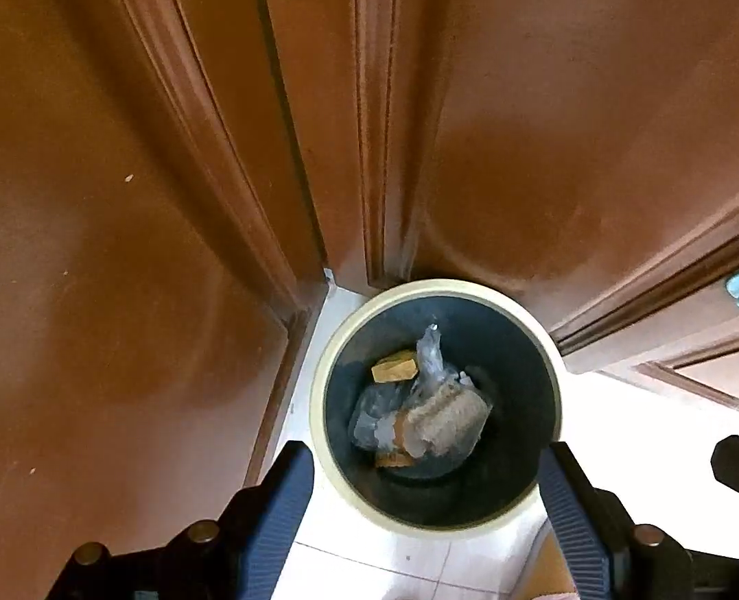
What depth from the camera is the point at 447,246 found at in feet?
1.218

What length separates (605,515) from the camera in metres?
0.069

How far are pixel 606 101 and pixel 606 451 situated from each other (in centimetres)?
58.0

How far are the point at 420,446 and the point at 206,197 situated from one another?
13.92 inches

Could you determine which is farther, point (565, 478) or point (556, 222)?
point (556, 222)

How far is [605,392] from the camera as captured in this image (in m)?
0.583

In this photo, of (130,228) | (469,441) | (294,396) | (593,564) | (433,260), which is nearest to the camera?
(593,564)

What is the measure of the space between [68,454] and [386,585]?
0.522 meters

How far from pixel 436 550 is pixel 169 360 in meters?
0.482

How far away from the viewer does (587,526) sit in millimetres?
68

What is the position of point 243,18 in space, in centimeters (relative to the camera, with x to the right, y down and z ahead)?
(-6.4, -13.5, 16.4)

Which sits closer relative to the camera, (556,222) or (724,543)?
(556,222)

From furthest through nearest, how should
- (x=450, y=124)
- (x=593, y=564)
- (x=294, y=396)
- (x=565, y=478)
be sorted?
1. (x=294, y=396)
2. (x=450, y=124)
3. (x=565, y=478)
4. (x=593, y=564)

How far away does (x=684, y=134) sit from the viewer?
0.148 m

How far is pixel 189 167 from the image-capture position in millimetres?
199

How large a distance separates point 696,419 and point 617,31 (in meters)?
0.731

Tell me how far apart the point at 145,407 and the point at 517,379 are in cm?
36.0

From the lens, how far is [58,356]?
13.6 cm

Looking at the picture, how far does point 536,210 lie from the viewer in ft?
0.883

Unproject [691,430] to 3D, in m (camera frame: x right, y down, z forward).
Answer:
(0.564, 0.221, 0.562)

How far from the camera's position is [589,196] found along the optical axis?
0.228m

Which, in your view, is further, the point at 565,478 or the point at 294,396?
the point at 294,396

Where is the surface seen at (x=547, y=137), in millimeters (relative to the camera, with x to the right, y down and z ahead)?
(92, -90, 202)
